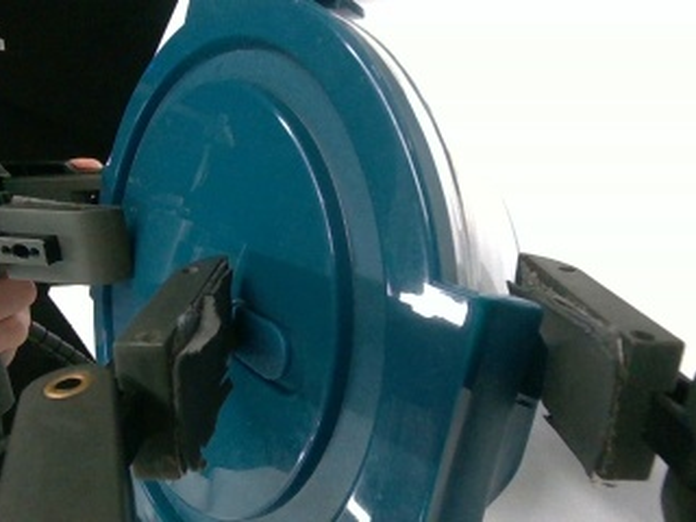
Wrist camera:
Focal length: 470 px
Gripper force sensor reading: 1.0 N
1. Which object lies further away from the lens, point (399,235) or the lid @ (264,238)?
The lid @ (264,238).
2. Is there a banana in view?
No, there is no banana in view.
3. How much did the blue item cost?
I can't tell its price from the photo.
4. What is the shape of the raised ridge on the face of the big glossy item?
Round, like a ring
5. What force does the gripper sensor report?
The gripper sensor reports a force of 1.0 N.
